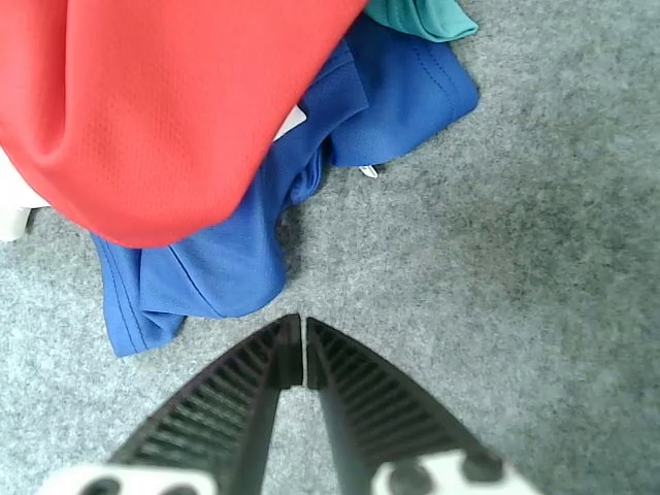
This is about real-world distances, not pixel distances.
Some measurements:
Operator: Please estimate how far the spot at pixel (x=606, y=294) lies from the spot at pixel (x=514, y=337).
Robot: 4.5 centimetres
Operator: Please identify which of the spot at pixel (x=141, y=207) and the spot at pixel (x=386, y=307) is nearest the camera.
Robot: the spot at pixel (x=141, y=207)
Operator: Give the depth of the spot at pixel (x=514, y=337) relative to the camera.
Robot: 21.6 centimetres
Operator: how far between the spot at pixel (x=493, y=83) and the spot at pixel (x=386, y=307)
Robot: 11.9 centimetres
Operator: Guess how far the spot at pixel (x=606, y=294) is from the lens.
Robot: 20.9 centimetres
